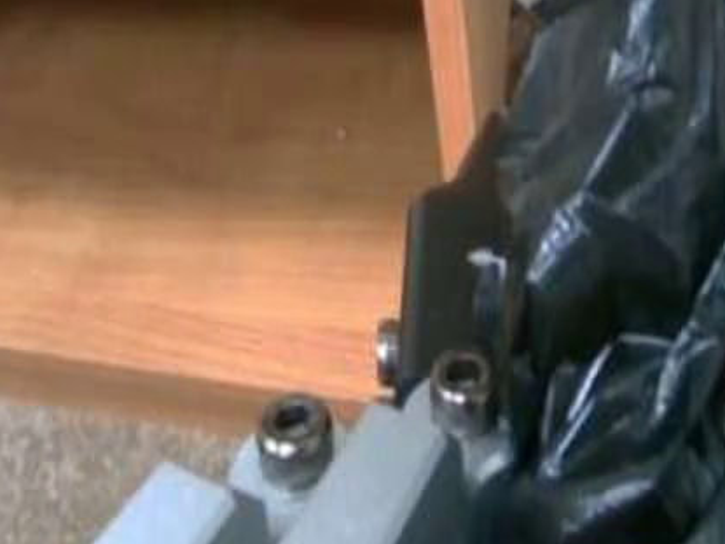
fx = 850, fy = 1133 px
The distance between the lens and point [671, 107] is ten centimetres.
Along the camera's viewing axis, point [107, 380] is forty-five centimetres out.
The range from the camera to point [2, 228] is forty-eight centimetres.
The distance from the camera to point [53, 429] comes out to fifty centimetres.
In this image, the depth of point [332, 252] is roughly forty-four centimetres.
